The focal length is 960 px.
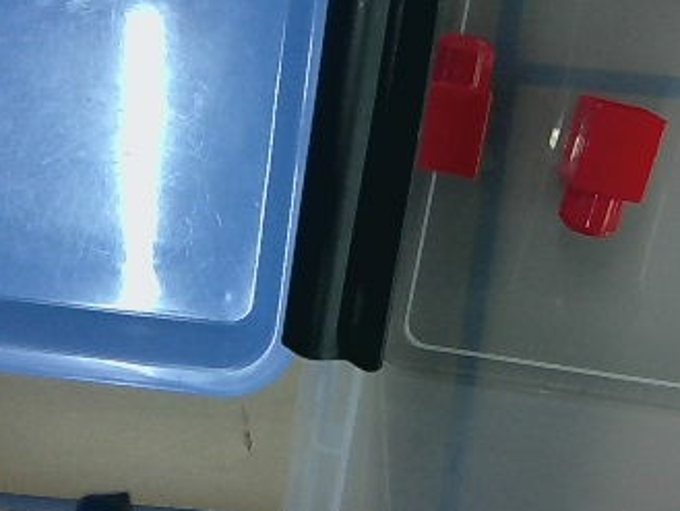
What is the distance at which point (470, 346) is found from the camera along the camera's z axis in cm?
46.5

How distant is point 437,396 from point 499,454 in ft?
0.144

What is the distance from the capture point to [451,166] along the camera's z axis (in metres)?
0.400

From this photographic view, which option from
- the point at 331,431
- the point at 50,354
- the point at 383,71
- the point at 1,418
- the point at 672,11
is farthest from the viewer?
the point at 1,418

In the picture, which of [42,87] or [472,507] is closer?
[42,87]

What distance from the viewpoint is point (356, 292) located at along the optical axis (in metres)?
0.263

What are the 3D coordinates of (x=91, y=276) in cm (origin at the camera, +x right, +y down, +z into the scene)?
(-11.7, 0.9, 45.8)

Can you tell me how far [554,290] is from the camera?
0.456 metres

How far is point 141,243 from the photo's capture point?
0.453 metres

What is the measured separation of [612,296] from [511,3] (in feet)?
0.484

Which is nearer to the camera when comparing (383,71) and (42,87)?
(383,71)

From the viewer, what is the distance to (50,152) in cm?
43.9

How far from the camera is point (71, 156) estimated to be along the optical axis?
0.440 m

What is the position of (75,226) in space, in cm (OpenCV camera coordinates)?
(-12.4, -1.4, 45.0)

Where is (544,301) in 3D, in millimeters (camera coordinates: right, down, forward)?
(97, 21, 458)

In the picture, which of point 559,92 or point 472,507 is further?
point 472,507

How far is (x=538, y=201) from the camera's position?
0.443 metres

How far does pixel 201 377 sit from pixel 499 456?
0.500 feet

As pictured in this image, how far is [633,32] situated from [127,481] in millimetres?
326

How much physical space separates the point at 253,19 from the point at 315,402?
0.668ft

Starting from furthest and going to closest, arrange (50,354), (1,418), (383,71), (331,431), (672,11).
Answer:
(1,418) > (50,354) > (672,11) > (331,431) > (383,71)

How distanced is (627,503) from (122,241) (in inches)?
11.04

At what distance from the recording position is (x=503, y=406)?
47.4cm
